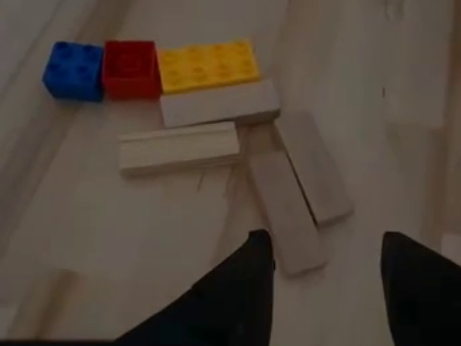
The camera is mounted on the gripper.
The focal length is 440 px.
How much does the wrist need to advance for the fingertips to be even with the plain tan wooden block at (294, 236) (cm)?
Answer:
13.3 centimeters
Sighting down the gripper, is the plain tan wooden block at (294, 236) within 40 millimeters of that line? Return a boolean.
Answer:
false
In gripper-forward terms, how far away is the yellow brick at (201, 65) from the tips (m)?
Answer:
0.201 meters
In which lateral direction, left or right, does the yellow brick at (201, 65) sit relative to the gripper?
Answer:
left
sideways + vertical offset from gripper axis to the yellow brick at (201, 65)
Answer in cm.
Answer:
7.1 centimeters to the left and 2.9 centimeters up
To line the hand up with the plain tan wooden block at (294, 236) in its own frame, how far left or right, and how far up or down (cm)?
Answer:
1.0 centimeters to the left and 6.2 centimeters down
